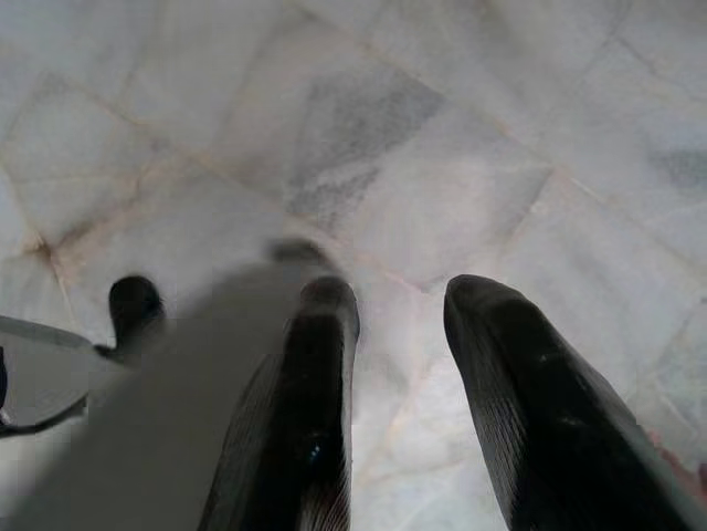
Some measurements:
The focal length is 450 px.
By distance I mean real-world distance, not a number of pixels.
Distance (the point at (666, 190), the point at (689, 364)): 25.4 centimeters.
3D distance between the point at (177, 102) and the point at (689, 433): 87.7 centimeters.
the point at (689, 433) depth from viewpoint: 64.8 centimeters.
